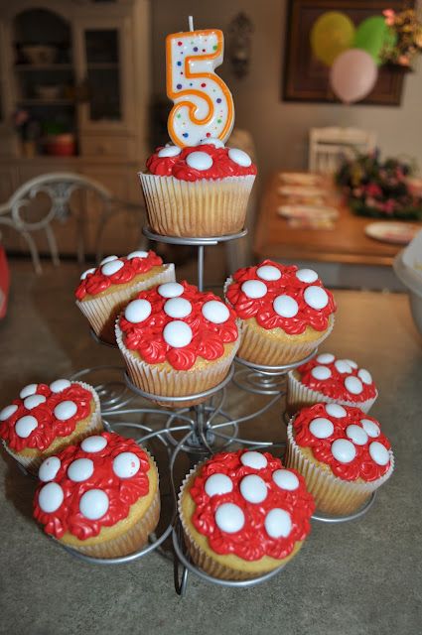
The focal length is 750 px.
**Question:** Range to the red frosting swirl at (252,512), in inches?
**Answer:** The depth is 14.7 inches.

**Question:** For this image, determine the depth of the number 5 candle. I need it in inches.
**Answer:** Looks like 17.6 inches.

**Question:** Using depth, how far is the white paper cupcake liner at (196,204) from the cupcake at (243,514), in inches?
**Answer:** Somewhere around 7.3 inches.

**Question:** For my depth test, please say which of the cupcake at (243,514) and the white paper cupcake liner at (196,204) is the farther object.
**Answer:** The more distant is the white paper cupcake liner.

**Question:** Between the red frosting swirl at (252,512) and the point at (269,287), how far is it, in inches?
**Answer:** Around 5.7 inches, point to point.

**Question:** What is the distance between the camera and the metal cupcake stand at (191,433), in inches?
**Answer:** 18.9 inches from the camera.

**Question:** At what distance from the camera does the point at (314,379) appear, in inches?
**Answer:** Roughly 19.0 inches from the viewpoint.

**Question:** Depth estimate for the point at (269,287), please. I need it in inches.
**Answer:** Maybe 18.0 inches.

